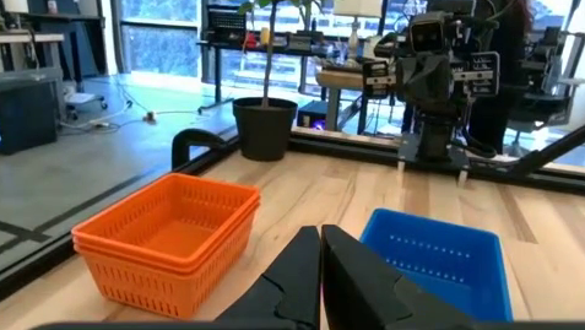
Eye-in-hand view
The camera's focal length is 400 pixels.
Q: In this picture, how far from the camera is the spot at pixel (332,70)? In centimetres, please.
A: About 222.2 cm.
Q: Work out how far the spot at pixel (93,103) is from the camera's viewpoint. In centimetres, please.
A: That's 436.4 cm.
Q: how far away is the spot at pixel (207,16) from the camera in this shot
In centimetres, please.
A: That's 474.5 cm.
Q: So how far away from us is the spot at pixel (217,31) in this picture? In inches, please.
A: I'd say 184.9 in.
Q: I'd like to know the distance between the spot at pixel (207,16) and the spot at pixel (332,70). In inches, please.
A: Looks like 121.0 in.
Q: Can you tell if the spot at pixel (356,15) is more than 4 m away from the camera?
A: no
